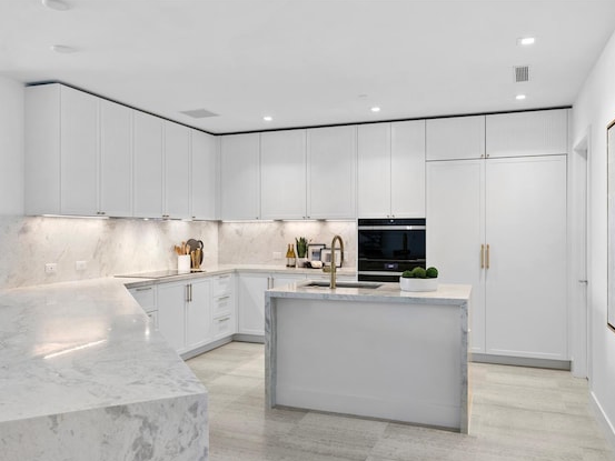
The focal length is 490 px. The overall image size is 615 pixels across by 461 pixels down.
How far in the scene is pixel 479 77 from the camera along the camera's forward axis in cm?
391

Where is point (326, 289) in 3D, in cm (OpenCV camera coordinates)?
(15, 46, 383)

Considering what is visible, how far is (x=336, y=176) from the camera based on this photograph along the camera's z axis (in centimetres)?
575

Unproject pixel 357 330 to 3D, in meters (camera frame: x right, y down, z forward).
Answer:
(0.37, 0.74, 3.60)

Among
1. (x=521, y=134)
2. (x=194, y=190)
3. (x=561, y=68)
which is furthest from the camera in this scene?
(x=194, y=190)

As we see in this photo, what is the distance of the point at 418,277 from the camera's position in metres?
3.50

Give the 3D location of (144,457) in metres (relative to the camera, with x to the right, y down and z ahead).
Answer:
(-0.33, 0.46, 1.00)

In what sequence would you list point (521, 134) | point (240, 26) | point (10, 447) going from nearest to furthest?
1. point (10, 447)
2. point (240, 26)
3. point (521, 134)

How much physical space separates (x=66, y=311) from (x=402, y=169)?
12.4 ft

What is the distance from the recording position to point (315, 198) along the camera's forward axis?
19.3 feet

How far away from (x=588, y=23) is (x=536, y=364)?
3331mm

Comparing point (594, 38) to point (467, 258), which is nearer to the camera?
point (594, 38)

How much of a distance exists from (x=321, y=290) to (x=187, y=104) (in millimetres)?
2375

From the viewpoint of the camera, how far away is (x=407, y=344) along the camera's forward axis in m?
3.46

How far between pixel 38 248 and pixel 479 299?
13.8 feet

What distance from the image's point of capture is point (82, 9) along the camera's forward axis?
9.07 ft

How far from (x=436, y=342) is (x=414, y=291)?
381 millimetres

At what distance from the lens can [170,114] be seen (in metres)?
5.22

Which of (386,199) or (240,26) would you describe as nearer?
(240,26)

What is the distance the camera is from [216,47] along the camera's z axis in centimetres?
332

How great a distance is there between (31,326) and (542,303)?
4462 millimetres

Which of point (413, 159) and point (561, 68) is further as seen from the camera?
point (413, 159)

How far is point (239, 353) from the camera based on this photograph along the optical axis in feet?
17.9
